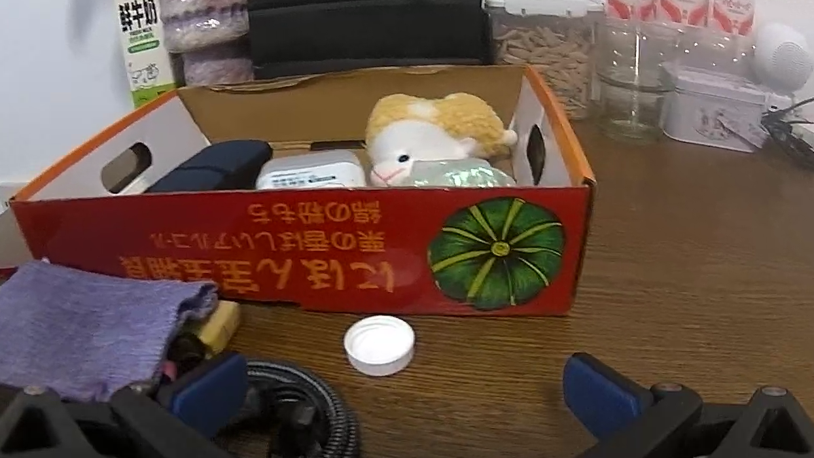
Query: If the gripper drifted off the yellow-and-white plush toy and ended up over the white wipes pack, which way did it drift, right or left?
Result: left
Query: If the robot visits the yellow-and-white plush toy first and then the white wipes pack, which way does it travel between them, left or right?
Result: left
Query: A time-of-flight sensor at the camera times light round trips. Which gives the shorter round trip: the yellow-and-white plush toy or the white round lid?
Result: the white round lid
